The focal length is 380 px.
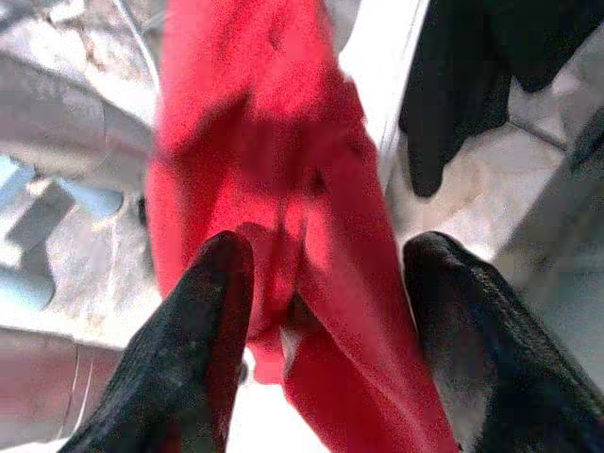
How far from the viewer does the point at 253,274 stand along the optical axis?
3.73 inches

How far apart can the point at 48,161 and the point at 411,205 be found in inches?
26.81

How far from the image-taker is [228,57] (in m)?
0.086

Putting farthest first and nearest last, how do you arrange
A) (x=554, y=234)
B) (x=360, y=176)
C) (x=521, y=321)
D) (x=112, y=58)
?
(x=112, y=58)
(x=554, y=234)
(x=360, y=176)
(x=521, y=321)

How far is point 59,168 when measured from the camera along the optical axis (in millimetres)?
372

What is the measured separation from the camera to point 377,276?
85 mm

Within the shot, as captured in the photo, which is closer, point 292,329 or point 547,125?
point 292,329

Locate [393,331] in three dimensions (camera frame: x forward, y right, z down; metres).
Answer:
(0.083, 0.020, 0.025)

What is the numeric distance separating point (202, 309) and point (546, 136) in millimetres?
1045

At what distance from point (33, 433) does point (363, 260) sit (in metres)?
0.347

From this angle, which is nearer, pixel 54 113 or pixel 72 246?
pixel 54 113

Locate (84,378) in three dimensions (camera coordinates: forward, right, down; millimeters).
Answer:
(333, -191, 140)

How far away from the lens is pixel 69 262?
3.011 feet

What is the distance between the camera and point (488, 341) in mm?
60

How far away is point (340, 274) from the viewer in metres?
0.089

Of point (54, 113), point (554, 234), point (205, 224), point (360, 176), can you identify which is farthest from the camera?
point (554, 234)

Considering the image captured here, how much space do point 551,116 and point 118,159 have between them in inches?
37.89

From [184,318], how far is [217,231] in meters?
0.055

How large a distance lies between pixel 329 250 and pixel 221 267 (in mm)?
27

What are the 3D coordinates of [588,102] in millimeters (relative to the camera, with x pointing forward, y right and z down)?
(922, 701, -286)

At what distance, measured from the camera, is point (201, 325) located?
0.202ft

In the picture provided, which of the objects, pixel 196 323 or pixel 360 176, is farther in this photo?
pixel 360 176

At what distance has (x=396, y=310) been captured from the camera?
0.276 ft
